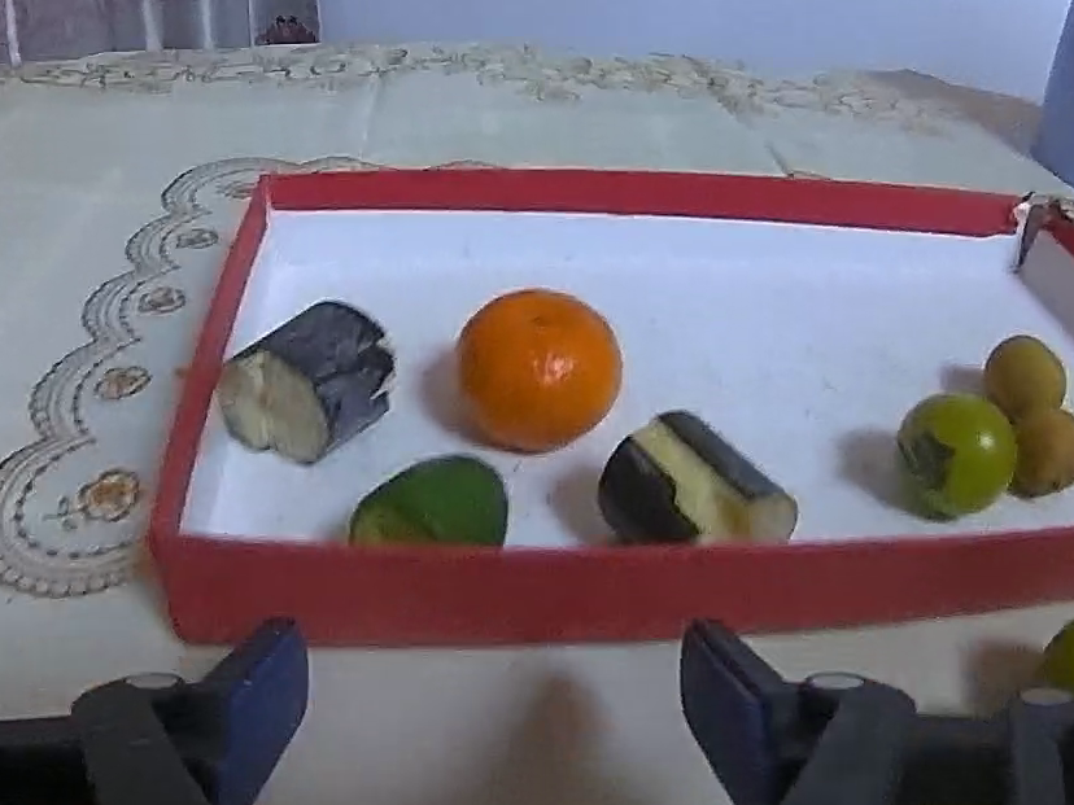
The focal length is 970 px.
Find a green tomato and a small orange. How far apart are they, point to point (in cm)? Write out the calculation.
Green tomato: at (960, 454), depth ≈ 22.8 cm
Small orange: at (541, 367), depth ≈ 24.1 cm
Difference in the image plane ≈ 11.0 cm
Depth difference = 24.1 − 22.8 = 1.3 cm
Total distance = √(difference in the image plane² + depth difference²) = √(11.0² + 1.3²) = 11.1 cm
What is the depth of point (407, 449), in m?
0.255
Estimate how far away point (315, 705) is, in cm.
18.7
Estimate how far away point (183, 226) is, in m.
0.371
